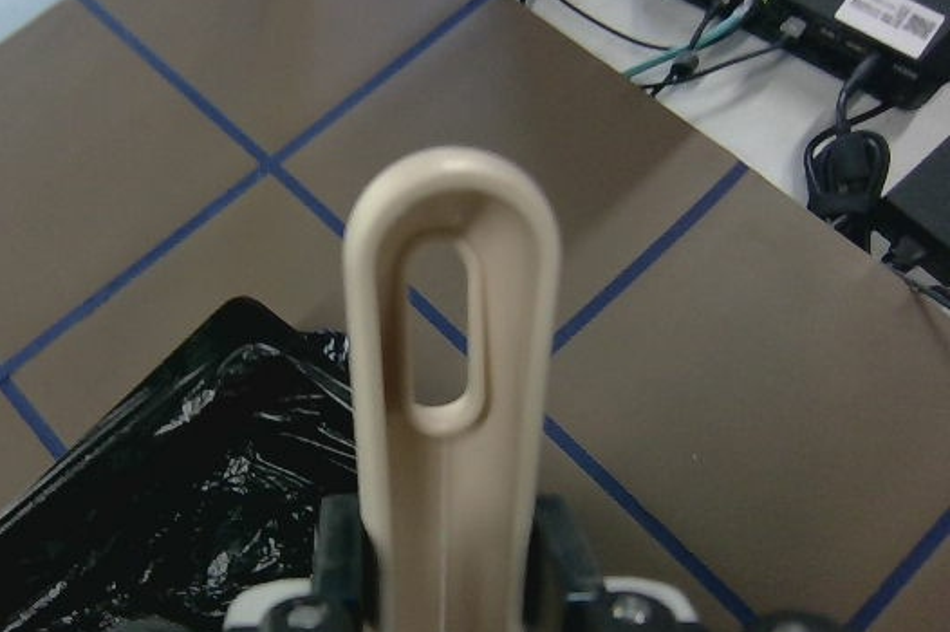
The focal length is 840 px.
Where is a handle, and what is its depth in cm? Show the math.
Location: (447, 470)
Endpoints: (358, 458), (537, 458)
Span in the image = 537 - 358 = 179 px
Actual span ≈ 3.1 cm
Depth = focal length × actual span / span in the image = 840 × 3.1 / 179 = 14.5 cm
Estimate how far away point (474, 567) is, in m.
0.16
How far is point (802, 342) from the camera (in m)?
0.54
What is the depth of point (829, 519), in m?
0.50
